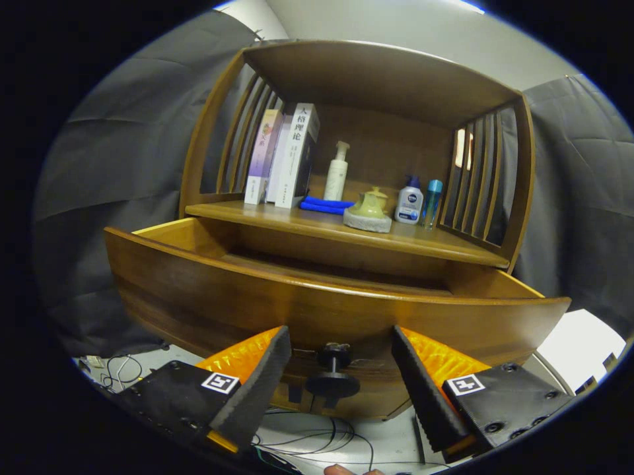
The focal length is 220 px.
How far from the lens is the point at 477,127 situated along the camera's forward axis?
36.0 centimetres

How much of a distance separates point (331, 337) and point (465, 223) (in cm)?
45.1

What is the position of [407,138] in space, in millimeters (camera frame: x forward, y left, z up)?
(534, -251, 341)

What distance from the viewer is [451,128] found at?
0.491 meters

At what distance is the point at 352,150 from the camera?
22.23 inches

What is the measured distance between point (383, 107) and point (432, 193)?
0.322 m

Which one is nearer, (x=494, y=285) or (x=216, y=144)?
(x=494, y=285)

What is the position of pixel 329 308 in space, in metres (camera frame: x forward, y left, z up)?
(0.132, -0.007, -0.052)

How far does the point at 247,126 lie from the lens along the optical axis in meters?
0.397

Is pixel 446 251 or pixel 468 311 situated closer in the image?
pixel 468 311

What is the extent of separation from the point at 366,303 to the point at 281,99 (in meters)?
0.671

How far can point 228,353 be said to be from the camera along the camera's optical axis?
3.79 inches

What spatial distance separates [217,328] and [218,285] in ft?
0.153

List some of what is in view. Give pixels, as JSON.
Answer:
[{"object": "drawer knob", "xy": [333, 378]}]

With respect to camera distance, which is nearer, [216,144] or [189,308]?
[189,308]

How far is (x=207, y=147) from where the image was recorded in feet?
0.966

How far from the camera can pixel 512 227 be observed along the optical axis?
24.3 centimetres

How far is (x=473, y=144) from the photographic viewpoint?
15.17 inches
